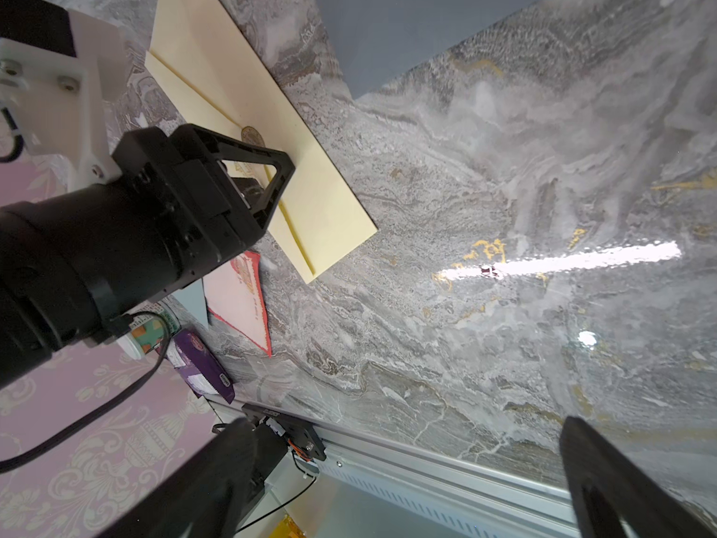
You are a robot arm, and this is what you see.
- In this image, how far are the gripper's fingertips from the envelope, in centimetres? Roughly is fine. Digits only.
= 28
